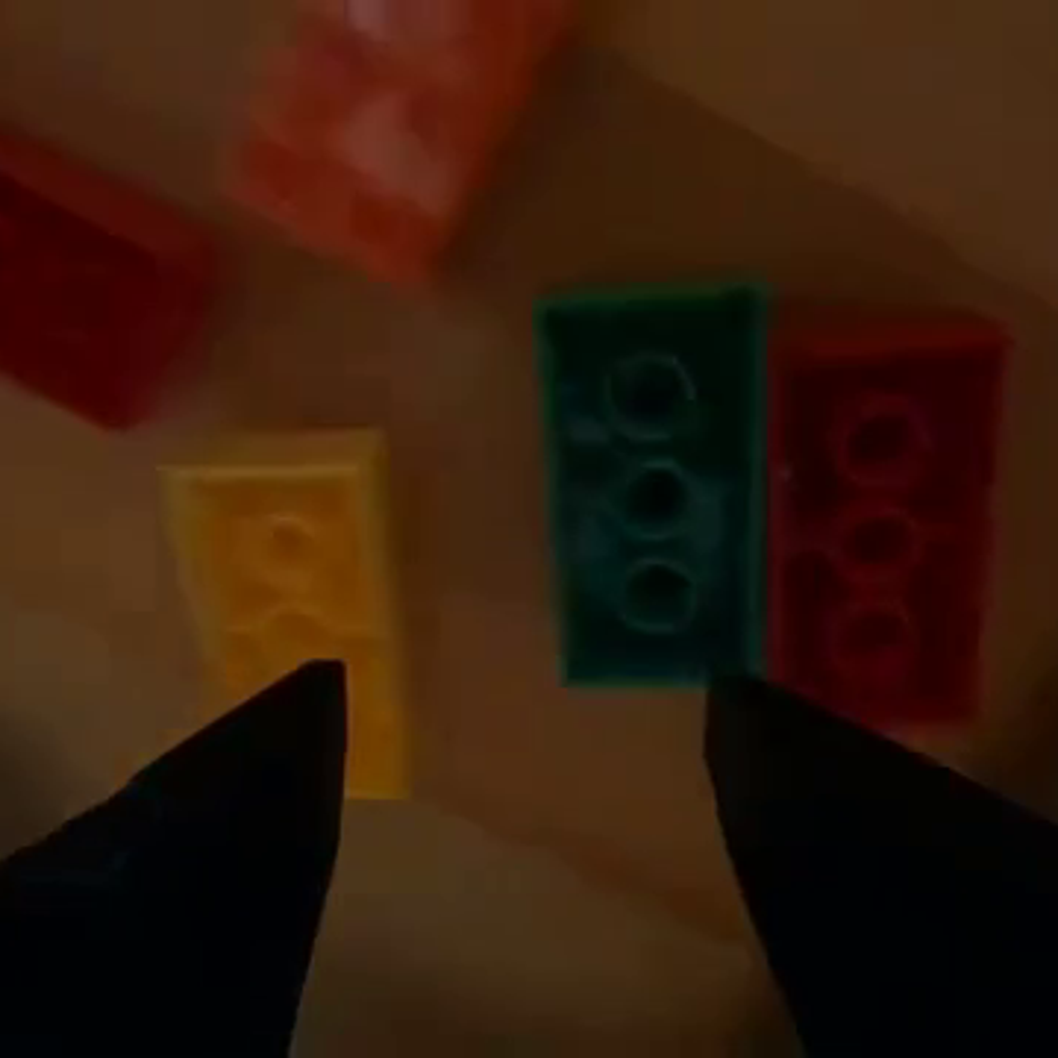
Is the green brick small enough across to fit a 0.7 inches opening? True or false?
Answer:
False
